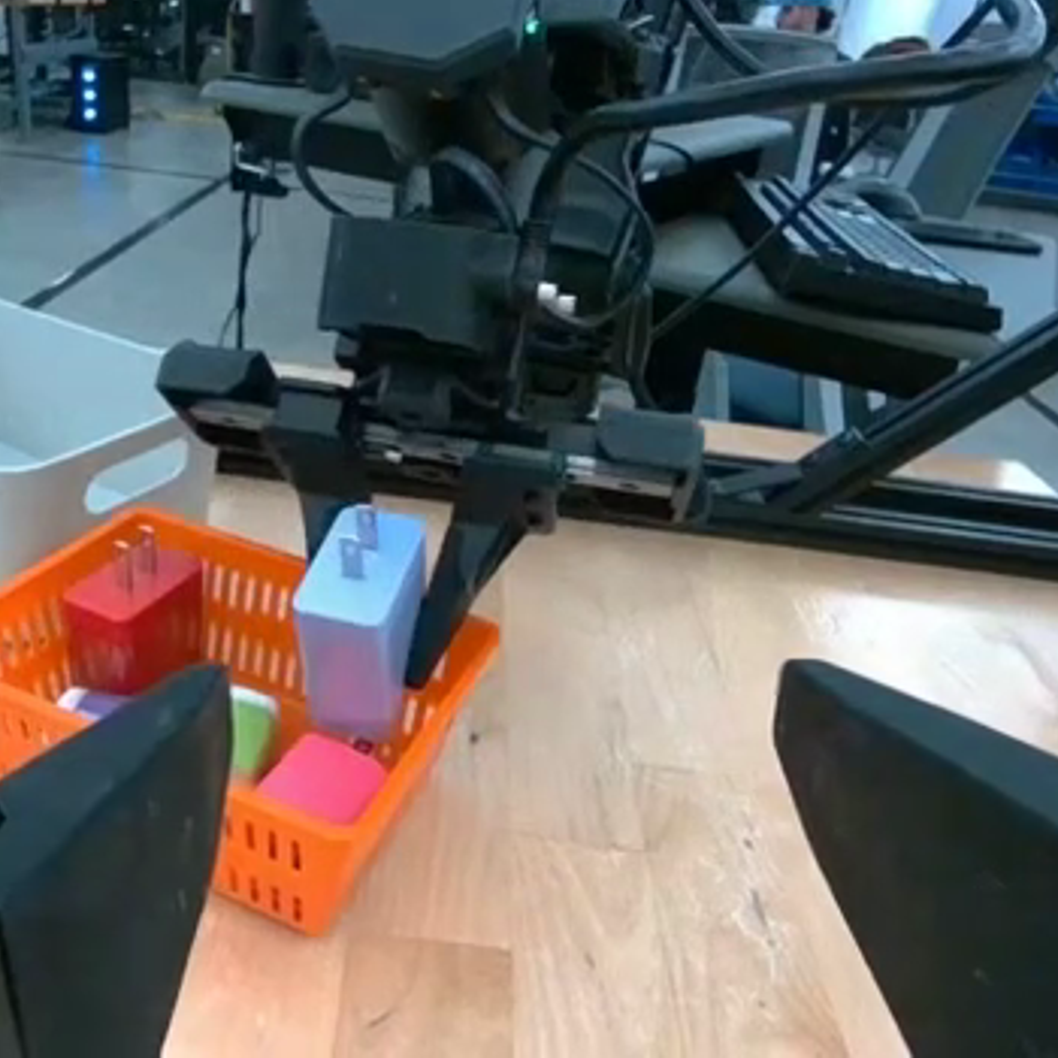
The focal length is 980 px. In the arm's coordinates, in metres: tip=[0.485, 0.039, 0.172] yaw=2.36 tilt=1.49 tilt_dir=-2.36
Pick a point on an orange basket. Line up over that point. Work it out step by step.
Orange basket: pixel (291, 860)
Spot straight below the gripper: below the picture
Gap right in the picture: about -0.029 m
Gap up in the picture: about 0.110 m
Picture right, in the arm's axes = (cos(yaw), sin(yaw)) = (cos(2.36), sin(2.36)) = (-0.710, 0.704)
Picture up, in the arm's axes = (-sin(yaw), cos(yaw)) = (-0.704, -0.710)
Move = gap right * picture right + gap up * picture up = -0.029 * (-0.710, 0.704) + 0.110 * (-0.704, -0.710) = (-0.057, -0.099) m
Target = tip + move = (0.485, 0.039) + (-0.057, -0.099) = (0.428, -0.060) m
Length of the move = sqrt((-0.057)^2 + (-0.099)^2) = 0.114 m
Already lined up (within 0.02 m)? 0.114 >= 0.02, so no
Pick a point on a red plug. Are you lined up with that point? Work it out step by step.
Red plug: pixel (131, 606)
Spot straight below the gripper: below the picture
Gap right in the picture: about -0.093 m
Gap up in the picture: about 0.189 m
Picture right, in the arm's axes = (cos(yaw), sin(yaw)) = (cos(2.36), sin(2.36)) = (-0.710, 0.704)
Picture up, in the arm's axes = (-sin(yaw), cos(yaw)) = (-0.704, -0.710)
Move = gap right * picture right + gap up * picture up = -0.093 * (-0.710, 0.704) + 0.189 * (-0.704, -0.710) = (-0.067, -0.200) m
Target = tip + move = (0.485, 0.039) + (-0.067, -0.200) = (0.418, -0.161) m
Length of the move = sqrt((-0.067)^2 + (-0.200)^2) = 0.211 m
Lined up (within 0.02 m)? 0.211 >= 0.02, so no
